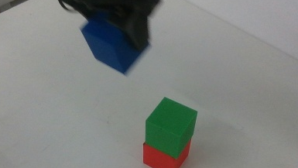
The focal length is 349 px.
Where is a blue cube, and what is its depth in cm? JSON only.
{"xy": [114, 42], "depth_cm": 35.8}
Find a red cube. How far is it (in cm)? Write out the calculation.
Location: (163, 157)
Endpoints: (143, 161), (185, 158)
Size in pixels = √((185 - 143)² + (161 - 158)²) = 42 px
Actual size ≈ 6.2 cm
Distance = focal length · actual size / size in pixels = 349 · 6.2 / 42 = 51.5 cm
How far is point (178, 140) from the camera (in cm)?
43.2
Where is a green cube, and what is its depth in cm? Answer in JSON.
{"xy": [171, 124], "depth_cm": 43.8}
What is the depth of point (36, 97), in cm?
59.8
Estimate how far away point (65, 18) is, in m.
0.74
